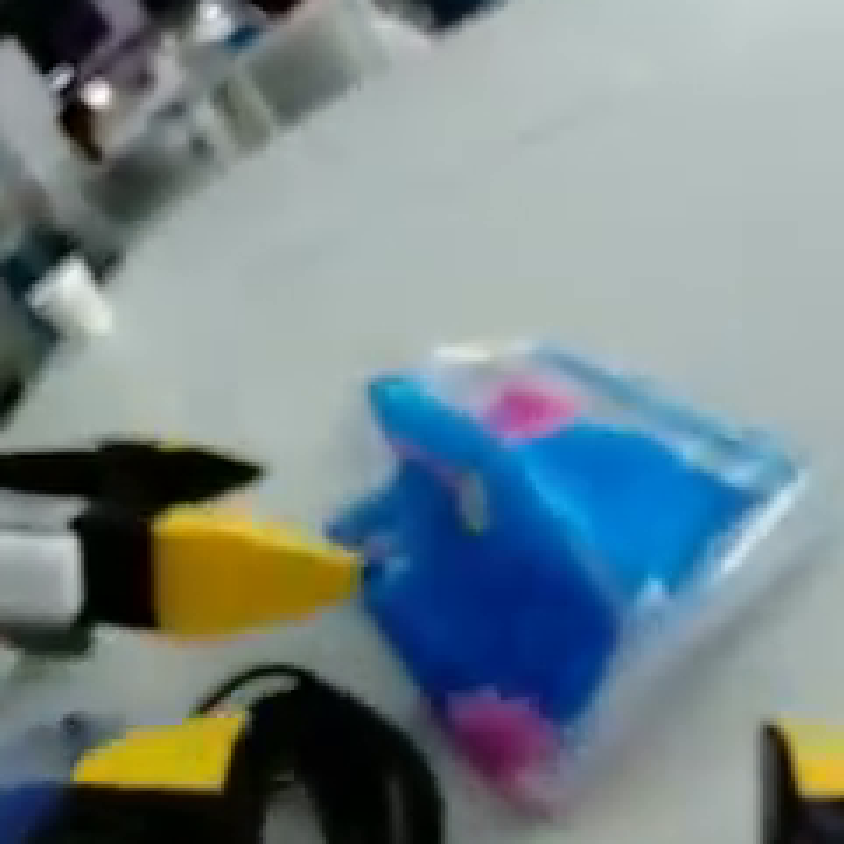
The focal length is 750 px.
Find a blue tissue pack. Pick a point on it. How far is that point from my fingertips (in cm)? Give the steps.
Where the fingertips would meet: at (558, 710), depth ≈ 12.8 cm
Blue tissue pack: at (569, 527), depth ≈ 16.5 cm
Ahead = object depth - fingertip depth = 16.5 - 12.8 = 3.7 cm
Right of the fingertips ≈ 0.5 cm
Down from the fingertips ≈ -2.8 cm
Distance = sqrt(ahead^2 + right^2 + down^2) = sqrt(3.7^2 + 0.5^2 + (-2.8)^2) = 4.7 cm
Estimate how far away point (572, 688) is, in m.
0.15
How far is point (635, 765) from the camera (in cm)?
15.0
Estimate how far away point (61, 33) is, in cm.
276.3
